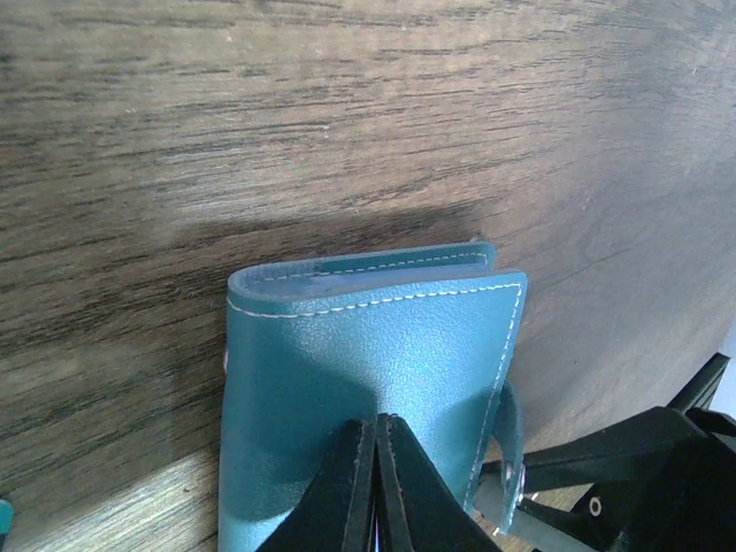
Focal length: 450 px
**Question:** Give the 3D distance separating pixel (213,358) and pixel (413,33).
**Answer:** 74 millimetres

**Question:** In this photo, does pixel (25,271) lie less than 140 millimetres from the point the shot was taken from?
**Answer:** Yes

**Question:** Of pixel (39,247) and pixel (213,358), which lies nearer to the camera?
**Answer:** It's pixel (39,247).

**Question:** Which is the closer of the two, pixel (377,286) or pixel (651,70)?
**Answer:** Should be pixel (377,286).

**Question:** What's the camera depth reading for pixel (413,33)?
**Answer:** 88 millimetres.

